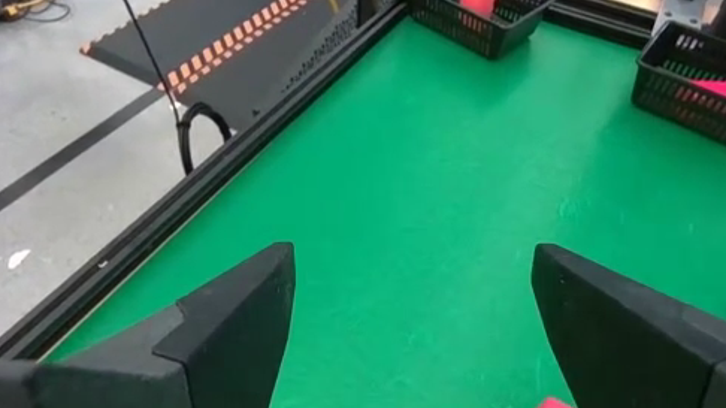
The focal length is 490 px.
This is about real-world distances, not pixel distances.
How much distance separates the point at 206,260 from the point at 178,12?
6.991ft

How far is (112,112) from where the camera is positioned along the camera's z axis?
1789 millimetres

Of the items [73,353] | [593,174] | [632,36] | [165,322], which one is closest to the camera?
[165,322]

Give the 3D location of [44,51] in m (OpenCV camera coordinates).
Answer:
(-1.349, -0.645, 2.029)

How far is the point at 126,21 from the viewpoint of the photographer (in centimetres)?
218.0

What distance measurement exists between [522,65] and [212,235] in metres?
0.385

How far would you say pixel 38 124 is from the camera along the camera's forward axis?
1.751 meters

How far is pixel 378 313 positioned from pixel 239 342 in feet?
0.925

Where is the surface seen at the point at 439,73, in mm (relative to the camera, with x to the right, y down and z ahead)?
(85, -144, 531)

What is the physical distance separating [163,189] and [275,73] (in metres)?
0.640

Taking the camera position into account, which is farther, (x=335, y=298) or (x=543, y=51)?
(x=543, y=51)

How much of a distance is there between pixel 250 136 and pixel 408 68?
20.2cm

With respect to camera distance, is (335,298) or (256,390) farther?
(335,298)

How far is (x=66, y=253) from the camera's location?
1.406 m

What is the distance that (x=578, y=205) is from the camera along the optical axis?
41.5 centimetres

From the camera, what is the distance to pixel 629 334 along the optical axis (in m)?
0.073

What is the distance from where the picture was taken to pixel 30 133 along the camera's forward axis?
171.7cm

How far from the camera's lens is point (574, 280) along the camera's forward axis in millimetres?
88

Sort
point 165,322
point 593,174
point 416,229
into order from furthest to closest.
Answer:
point 593,174, point 416,229, point 165,322

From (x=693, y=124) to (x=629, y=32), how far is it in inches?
6.28

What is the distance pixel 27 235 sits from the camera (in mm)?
1445

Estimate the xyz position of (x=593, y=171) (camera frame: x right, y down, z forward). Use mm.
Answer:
(214, -30, 442)

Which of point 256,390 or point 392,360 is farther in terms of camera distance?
point 392,360
